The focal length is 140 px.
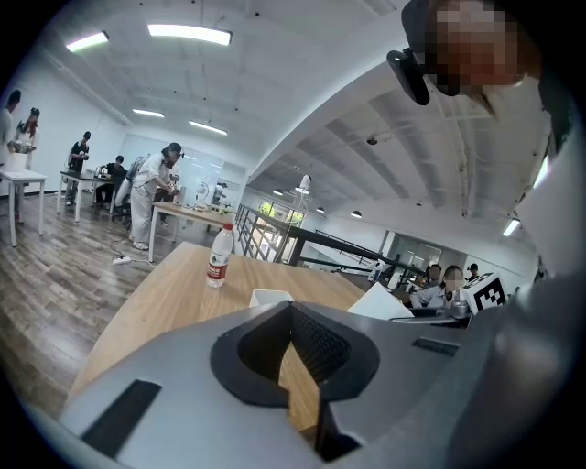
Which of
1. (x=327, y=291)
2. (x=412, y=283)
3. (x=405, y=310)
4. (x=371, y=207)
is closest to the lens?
(x=405, y=310)

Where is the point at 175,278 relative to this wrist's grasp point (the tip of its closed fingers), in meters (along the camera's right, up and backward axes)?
(-0.392, -0.096, -0.257)

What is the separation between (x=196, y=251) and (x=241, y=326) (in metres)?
0.713

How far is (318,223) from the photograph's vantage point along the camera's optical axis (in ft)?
19.627

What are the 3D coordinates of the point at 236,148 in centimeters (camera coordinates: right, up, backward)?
(-191.6, 300.5, -423.0)

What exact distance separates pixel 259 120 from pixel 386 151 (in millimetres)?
3344

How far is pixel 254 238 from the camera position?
1996 millimetres

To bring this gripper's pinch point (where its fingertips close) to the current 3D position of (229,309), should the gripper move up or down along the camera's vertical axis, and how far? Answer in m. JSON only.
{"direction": "down", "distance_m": 0.167}

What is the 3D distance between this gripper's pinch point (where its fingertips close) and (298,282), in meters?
0.642

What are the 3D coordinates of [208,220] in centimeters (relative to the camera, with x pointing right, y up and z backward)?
(-100.8, 16.7, -153.1)

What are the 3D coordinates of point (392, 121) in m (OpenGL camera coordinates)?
(1.831, 2.042, -1.738)

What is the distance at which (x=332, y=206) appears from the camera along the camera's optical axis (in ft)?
19.779

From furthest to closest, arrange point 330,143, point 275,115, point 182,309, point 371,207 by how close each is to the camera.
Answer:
1. point 371,207
2. point 330,143
3. point 275,115
4. point 182,309

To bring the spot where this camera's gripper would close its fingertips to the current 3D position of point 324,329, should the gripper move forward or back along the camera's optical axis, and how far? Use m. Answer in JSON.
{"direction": "back", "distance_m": 0.043}

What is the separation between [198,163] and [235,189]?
157.6cm

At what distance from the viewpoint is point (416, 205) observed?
395.3 cm

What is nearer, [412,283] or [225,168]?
[412,283]

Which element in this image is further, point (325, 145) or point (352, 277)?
point (325, 145)

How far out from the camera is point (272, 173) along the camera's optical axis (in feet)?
19.112

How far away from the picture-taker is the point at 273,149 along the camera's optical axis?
2259 mm

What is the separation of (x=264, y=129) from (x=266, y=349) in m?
4.566

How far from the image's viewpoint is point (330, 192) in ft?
19.742

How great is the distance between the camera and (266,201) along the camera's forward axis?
566.7 cm

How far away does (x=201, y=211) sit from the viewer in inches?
69.60

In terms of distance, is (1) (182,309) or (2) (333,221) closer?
(1) (182,309)

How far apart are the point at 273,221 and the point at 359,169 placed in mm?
3895

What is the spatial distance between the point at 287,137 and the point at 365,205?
16.200 feet
